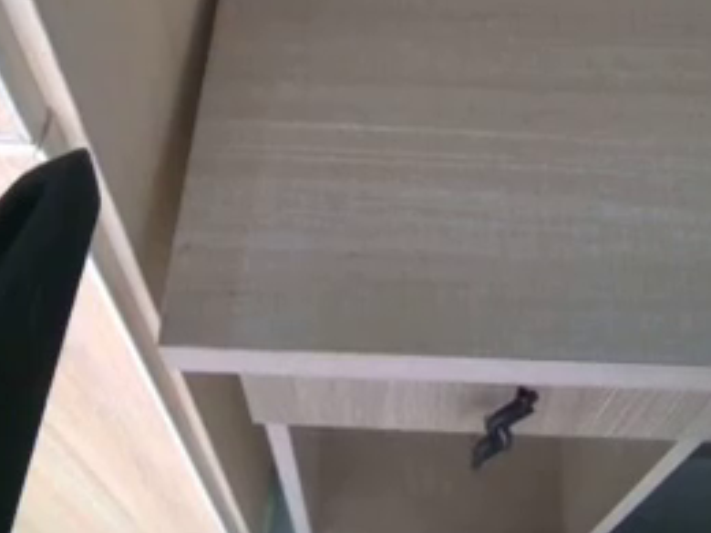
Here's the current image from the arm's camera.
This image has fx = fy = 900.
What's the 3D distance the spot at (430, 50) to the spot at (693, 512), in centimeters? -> 77.9 centimeters
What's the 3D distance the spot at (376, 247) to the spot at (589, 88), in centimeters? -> 15.4 centimeters
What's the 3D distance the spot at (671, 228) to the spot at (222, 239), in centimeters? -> 21.6 centimeters
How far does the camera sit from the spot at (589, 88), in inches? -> 19.0 inches
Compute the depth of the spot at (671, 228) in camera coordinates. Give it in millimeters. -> 439 millimeters
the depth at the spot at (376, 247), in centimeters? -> 43.0 centimeters
